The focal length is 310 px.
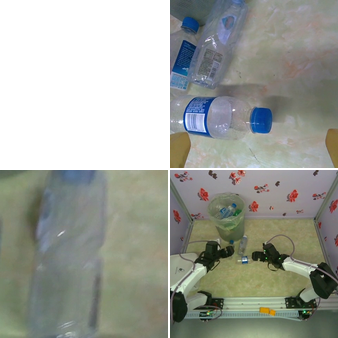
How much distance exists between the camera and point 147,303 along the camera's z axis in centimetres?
33.6

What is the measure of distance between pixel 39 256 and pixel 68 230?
3.1cm

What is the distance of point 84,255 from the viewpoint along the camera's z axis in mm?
236

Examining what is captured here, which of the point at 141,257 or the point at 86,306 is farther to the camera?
the point at 141,257

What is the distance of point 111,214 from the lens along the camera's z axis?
34.9cm

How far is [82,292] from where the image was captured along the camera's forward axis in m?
0.222

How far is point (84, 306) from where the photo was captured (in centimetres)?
22.0

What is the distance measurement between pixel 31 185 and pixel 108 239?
0.322ft

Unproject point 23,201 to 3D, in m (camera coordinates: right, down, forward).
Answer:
(-0.057, -0.050, 0.286)

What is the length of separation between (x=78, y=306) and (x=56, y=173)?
0.416ft

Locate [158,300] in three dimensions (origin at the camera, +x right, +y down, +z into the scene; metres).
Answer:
(0.077, 0.050, 0.347)

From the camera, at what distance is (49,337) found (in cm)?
21.0

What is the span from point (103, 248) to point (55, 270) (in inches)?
4.38

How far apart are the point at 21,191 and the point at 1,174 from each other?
27 millimetres

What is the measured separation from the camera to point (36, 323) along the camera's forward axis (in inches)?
8.35

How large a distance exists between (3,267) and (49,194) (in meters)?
0.075

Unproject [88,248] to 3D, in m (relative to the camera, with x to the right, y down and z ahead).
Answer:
(0.003, -0.004, 0.242)

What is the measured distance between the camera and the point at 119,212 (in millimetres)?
359

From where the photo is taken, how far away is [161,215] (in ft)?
1.316
